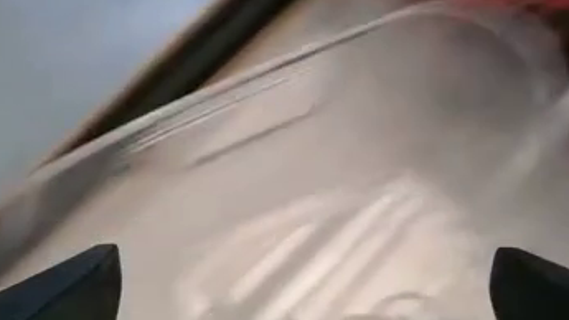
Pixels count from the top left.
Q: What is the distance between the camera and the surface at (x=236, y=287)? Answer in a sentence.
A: The estimated depth of the surface at (x=236, y=287) from the camera is 248 millimeters.
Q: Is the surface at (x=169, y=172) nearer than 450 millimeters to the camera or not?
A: Yep
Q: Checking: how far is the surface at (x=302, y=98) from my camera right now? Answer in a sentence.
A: The distance between the lens and the surface at (x=302, y=98) is 274 millimeters.
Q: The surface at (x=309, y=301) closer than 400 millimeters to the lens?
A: Yep
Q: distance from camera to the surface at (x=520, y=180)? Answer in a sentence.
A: The depth of the surface at (x=520, y=180) is 247 millimeters.
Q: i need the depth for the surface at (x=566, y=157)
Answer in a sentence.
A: Relative to the camera, the surface at (x=566, y=157) sits at a depth of 247 millimeters.
